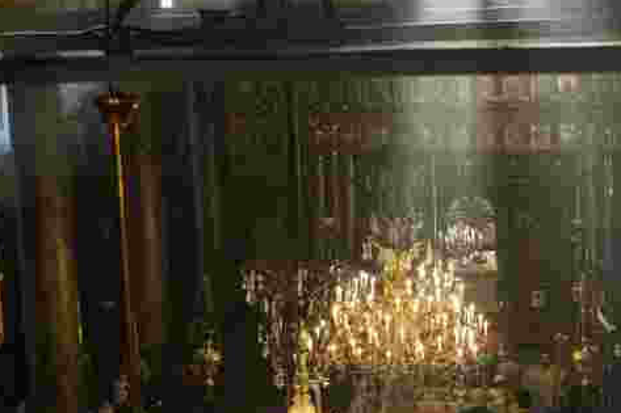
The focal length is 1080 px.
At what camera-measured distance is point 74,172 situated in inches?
602

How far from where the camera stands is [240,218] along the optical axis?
17.5 metres

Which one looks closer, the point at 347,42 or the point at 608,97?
the point at 347,42

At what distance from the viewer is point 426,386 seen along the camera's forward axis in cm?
1081

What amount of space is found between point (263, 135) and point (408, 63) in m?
13.5

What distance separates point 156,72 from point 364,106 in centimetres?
1138

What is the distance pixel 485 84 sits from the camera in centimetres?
1488

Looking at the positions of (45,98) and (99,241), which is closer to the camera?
(45,98)

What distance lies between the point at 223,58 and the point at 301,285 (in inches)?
282

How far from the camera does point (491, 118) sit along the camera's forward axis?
49.7ft

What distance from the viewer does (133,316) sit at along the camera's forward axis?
274 centimetres

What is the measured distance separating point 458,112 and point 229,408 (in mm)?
5335

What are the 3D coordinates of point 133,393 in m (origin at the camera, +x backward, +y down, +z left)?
(-2.45, 0.42, 0.39)

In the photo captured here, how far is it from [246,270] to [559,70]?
1001 cm

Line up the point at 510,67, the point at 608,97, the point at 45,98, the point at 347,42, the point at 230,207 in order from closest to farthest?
the point at 510,67
the point at 347,42
the point at 45,98
the point at 608,97
the point at 230,207

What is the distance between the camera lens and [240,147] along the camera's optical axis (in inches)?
671

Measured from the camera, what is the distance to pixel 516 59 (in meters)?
3.14

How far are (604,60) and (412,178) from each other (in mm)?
13061

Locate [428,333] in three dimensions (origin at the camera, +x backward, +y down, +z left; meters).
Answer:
(-10.19, 1.21, -1.13)

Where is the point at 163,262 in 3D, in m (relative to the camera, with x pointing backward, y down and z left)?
(-15.40, 0.80, 2.05)

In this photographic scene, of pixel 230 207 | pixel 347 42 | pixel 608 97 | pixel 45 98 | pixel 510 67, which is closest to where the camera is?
pixel 510 67

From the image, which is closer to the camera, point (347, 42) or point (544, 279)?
point (347, 42)

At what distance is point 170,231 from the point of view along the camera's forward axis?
1684 centimetres
